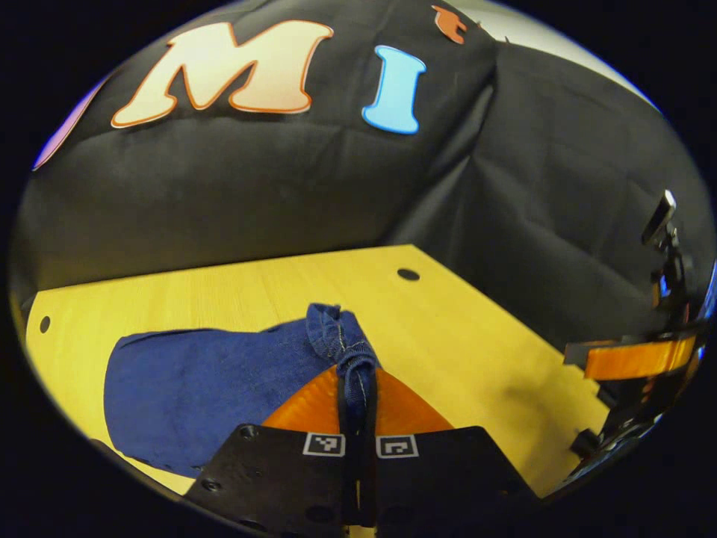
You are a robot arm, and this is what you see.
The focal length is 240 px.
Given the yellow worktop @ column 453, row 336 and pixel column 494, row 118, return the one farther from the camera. Pixel column 494, row 118
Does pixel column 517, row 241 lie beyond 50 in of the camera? No
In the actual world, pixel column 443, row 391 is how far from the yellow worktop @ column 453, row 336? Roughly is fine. ~13 cm
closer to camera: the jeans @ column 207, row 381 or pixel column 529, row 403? The jeans @ column 207, row 381
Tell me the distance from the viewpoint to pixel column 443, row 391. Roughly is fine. ~27 cm
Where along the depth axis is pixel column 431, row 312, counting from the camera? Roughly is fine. ~43 cm
